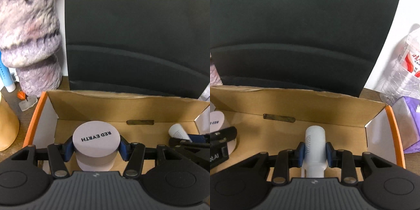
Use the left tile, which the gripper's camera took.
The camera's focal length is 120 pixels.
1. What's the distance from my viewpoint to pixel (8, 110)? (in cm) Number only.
16
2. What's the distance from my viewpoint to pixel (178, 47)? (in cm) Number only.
13
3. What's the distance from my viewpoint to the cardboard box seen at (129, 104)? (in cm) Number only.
19
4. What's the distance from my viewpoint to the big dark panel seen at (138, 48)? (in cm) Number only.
14
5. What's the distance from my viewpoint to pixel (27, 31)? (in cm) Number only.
13
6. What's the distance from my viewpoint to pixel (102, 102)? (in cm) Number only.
18
